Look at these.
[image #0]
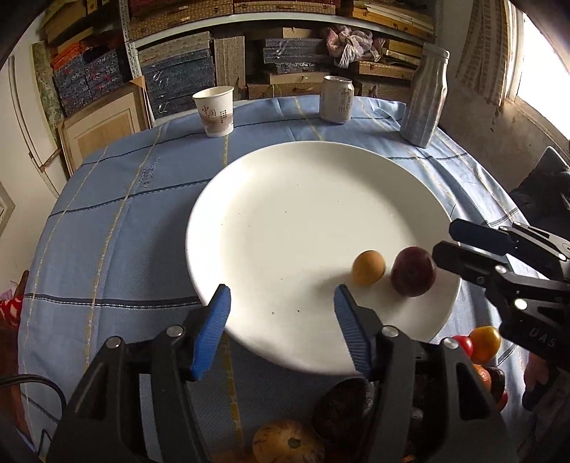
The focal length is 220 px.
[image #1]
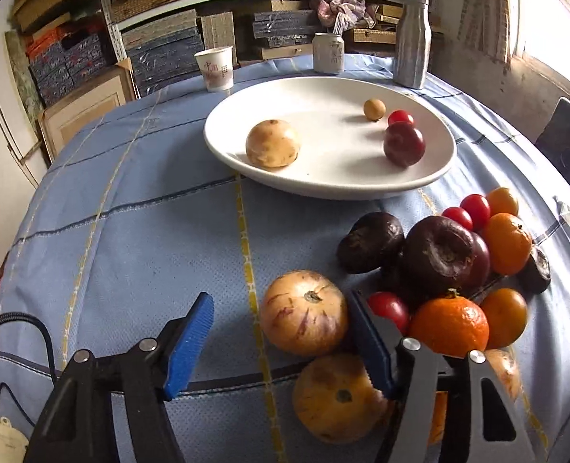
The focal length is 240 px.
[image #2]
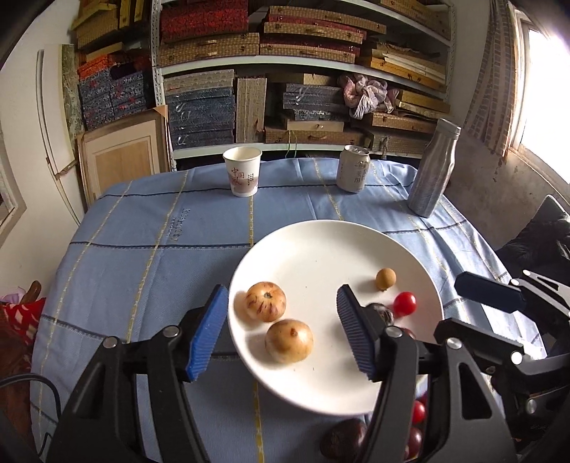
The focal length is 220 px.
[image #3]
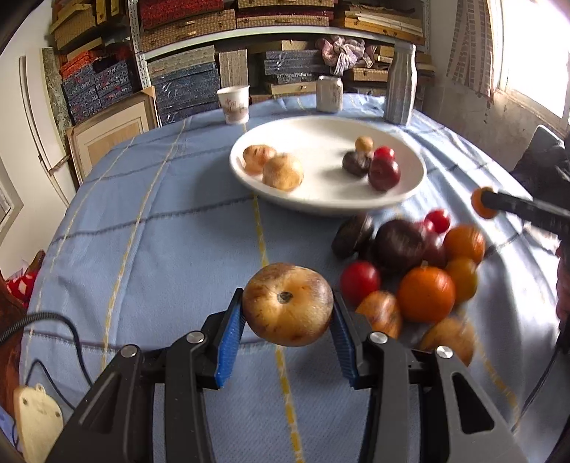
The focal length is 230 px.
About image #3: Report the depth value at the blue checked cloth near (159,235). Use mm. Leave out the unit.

230

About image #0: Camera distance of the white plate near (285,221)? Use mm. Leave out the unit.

217

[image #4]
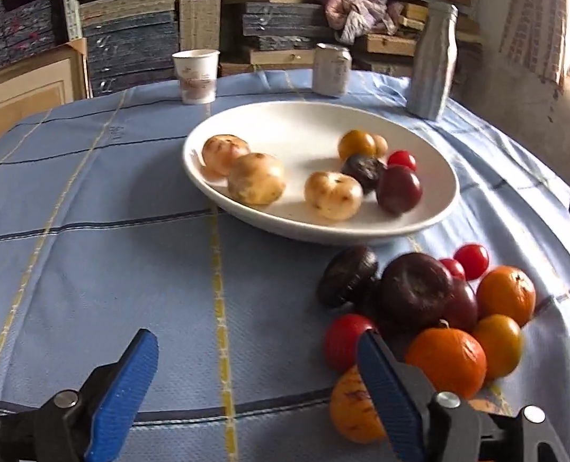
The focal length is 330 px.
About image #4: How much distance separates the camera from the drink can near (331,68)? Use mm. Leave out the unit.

496

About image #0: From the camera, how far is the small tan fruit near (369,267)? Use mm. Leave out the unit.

157

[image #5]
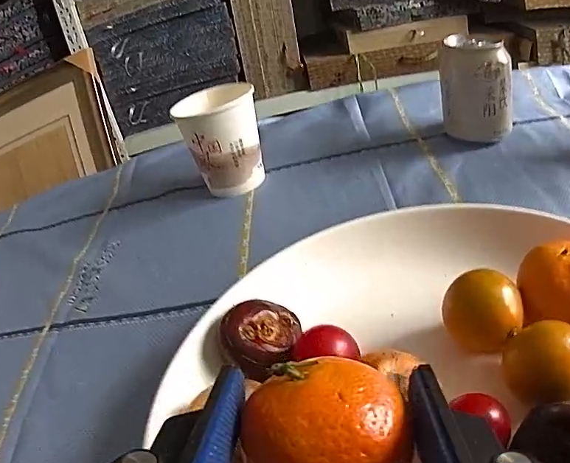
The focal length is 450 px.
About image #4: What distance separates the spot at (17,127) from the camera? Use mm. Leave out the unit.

436

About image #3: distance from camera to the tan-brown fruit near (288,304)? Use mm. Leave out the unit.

98

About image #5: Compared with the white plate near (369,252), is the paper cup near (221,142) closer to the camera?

No

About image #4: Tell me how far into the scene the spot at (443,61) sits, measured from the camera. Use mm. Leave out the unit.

435

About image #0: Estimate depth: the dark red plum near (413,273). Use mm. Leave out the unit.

138

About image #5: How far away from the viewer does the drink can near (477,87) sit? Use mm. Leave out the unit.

341

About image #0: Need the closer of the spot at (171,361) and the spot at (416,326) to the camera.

spot at (171,361)

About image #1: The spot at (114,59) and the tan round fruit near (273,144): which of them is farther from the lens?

spot at (114,59)

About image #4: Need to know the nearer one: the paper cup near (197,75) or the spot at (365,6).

paper cup near (197,75)

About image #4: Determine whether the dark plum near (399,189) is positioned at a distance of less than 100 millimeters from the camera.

No

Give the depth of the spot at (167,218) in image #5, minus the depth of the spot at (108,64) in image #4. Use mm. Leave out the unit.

-682

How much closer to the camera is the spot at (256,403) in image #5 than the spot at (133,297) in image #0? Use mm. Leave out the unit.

66

